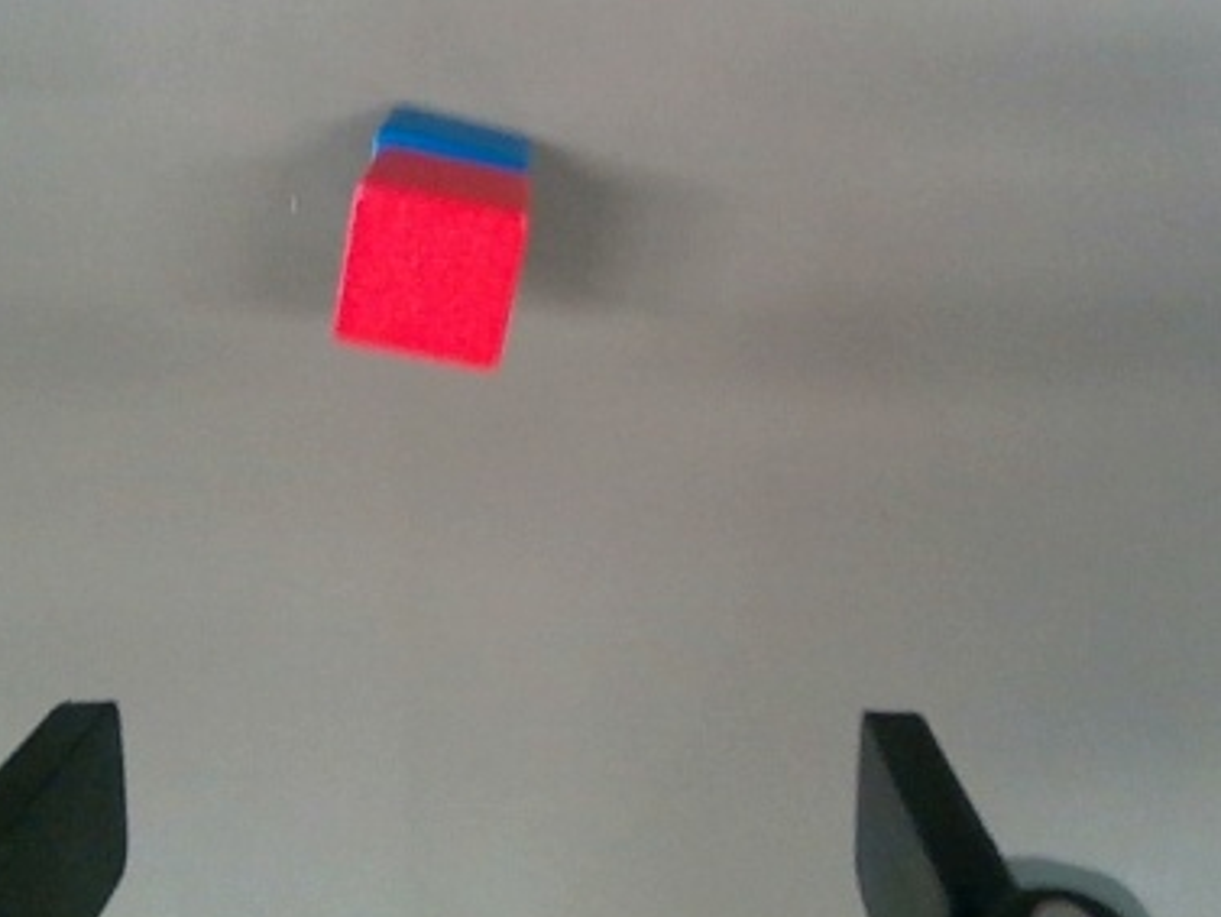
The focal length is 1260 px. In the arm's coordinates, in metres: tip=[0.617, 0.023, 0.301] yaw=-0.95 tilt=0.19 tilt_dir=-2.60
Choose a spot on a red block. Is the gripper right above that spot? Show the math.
Red block: pixel (432, 260)
Going straight down, the gripper lands at: (560, 204)
Offset right in the image: about -0.035 m
Offset up in the image: about 0.006 m, after correcting for the viewing angle (in raw pixels, the point is below the landing spot)
Image right, in the arm's axes = (cos(yaw), sin(yaw)) = (cos(-0.95), sin(-0.95)) = (0.582, -0.813)
Image up, in the arm's axes = (-sin(yaw), cos(yaw)) = (0.813, 0.582)
Move = offset right * image right + offset up * image up = -0.035 * (0.582, -0.813) + 0.006 * (0.813, 0.582) = (-0.015, 0.032) m
Target = tip + move = (0.617, 0.023) + (-0.015, 0.032) = (0.602, 0.055) m
Distance to move = sqrt((-0.015)^2 + 0.032^2) = 0.035 m
Lined up (within 0.02 m)? 0.035 >= 0.02, so no
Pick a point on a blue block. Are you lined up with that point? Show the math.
Blue block: pixel (455, 137)
Going straight down, the gripper lands at: (560, 204)
Offset right in the image: about -0.034 m
Offset up in the image: about 0.030 m
Image right, in the arm's axes = (cos(yaw), sin(yaw)) = (cos(-0.95), sin(-0.95)) = (0.582, -0.813)
Image up, in the arm's axes = (-sin(yaw), cos(yaw)) = (0.813, 0.582)
Move = offset right * image right + offset up * image up = -0.034 * (0.582, -0.813) + 0.030 * (0.813, 0.582) = (0.005, 0.045) m
Target = tip + move = (0.617, 0.023) + (0.005, 0.045) = (0.622, 0.068) m
Distance to move = sqrt(0.005^2 + 0.045^2) = 0.045 m
Lined up (within 0.02 m)? 0.045 >= 0.02, so no
